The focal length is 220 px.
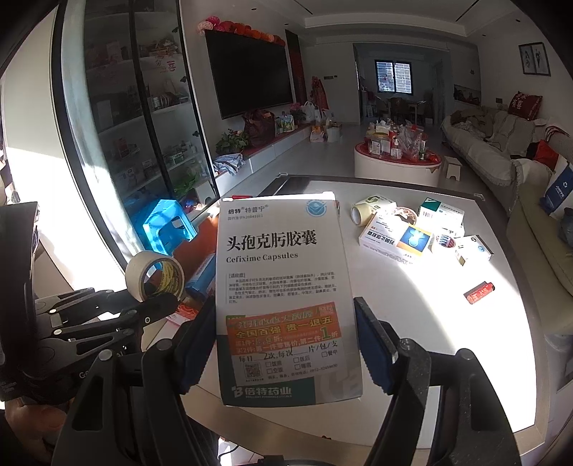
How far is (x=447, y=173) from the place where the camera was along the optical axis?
6.025 ft

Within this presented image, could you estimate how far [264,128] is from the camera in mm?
2241

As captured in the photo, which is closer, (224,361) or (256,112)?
(224,361)

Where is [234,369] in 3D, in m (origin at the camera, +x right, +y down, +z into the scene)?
(-0.023, 0.056, 0.085)

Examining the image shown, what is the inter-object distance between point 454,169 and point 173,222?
2.636 meters

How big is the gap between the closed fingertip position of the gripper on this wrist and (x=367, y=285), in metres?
0.257

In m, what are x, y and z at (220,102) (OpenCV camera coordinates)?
(-0.642, -1.395, 1.809)

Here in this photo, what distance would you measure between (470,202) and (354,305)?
692mm

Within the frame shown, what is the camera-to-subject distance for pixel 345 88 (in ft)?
13.063

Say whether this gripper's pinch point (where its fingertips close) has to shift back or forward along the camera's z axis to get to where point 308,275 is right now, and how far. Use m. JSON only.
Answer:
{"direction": "back", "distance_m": 0.026}

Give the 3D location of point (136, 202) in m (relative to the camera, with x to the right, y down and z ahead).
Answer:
(-0.983, -0.264, 1.201)

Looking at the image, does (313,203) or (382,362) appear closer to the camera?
(382,362)

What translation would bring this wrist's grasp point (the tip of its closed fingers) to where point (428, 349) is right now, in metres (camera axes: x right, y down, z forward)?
(0.197, 0.111, 0.104)

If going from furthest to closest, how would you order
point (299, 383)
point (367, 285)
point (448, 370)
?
point (367, 285)
point (299, 383)
point (448, 370)

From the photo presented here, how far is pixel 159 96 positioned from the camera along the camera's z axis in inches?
44.13

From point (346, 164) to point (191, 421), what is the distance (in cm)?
249.9

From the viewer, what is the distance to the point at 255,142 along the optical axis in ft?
7.329

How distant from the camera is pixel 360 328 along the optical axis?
90 millimetres

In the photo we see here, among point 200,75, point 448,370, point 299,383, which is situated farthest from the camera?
point 200,75

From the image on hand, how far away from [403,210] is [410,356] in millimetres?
465

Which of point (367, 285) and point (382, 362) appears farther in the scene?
point (367, 285)

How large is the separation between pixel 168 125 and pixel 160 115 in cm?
11.3

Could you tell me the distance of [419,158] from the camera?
1.335 m

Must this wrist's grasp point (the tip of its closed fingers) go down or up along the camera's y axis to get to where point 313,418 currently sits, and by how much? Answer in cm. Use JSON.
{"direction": "down", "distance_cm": 16.8}

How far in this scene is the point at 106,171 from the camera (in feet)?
2.205

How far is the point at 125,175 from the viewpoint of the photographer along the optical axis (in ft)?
3.590

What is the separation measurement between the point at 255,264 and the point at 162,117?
168.7 cm
